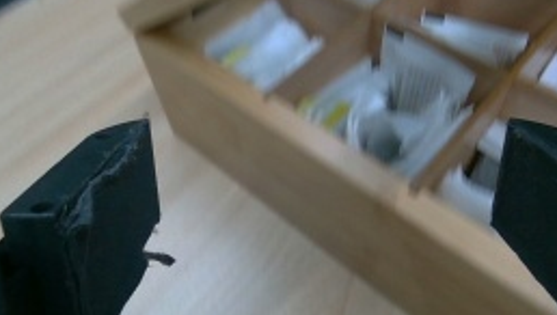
State how much farther from the camera point [229, 206] is than point [296, 98]. Answer in inches. Number only.
Answer:
1.7
At what distance from the camera does point [236, 46] appear, in inches? Number only.
Answer:
9.7
What depth does the camera see point [435, 240] at, in inches? Number only.
Answer:
5.8
Say the depth of point [70, 275]. Answer in inches. Number only.
Answer:
2.5
Camera distance of point [128, 91], in inches? Number only.
Answer:
12.1
Point [435, 240] is how far from point [350, 231], in inches? Number only.
Answer:
1.9
